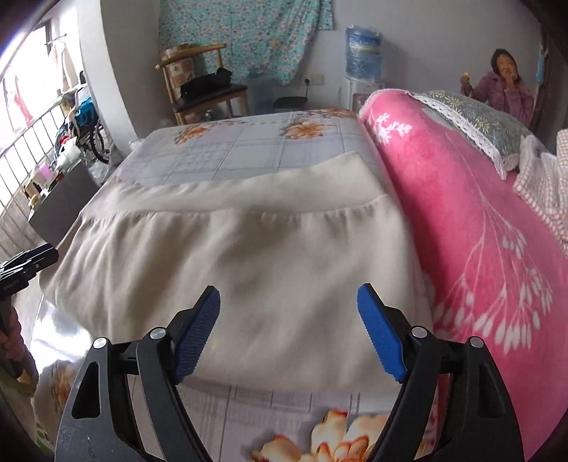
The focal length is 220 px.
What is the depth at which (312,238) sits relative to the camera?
199 mm

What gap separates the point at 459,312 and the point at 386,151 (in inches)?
11.84

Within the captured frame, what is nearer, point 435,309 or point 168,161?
point 435,309

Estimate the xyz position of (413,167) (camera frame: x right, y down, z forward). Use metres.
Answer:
(0.185, -0.098, 0.279)

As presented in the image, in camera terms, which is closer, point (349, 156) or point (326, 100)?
point (349, 156)

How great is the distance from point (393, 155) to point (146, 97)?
170.4 cm

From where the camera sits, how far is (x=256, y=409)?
0.126m

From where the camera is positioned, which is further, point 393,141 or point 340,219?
point 393,141

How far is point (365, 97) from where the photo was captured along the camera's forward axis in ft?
4.045

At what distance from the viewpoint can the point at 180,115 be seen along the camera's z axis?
0.873 m

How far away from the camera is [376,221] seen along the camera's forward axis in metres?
0.201

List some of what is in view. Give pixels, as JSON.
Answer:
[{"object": "rolled pink blanket", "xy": [479, 227]}, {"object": "pillow", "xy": [472, 120]}]

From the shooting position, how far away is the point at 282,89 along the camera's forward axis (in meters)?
1.412

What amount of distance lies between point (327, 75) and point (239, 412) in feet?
5.973

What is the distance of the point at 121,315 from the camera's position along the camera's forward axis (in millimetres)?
151

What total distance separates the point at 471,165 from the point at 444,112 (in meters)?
0.188

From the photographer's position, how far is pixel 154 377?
47mm

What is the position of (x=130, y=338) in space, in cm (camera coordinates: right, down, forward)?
(-14.3, 9.4, 13.8)
